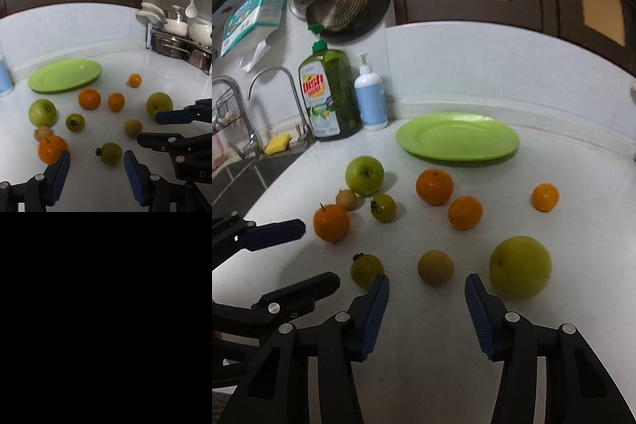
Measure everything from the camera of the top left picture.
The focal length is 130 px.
**Estimate depth: the small green fruit at [111, 153].**
0.142 m

**Estimate depth: the surface at [55, 95].**
0.287 m

**Estimate depth: the surface at [9, 62].**
0.331 m

**Estimate depth: the surface at [48, 154].**
0.130 m

**Estimate depth: the surface at [50, 102].**
0.202 m

**Estimate depth: the surface at [162, 24].**
0.559 m

**Who is nearer to the camera, the surface at [39, 128] or the surface at [131, 168]?**
the surface at [131, 168]

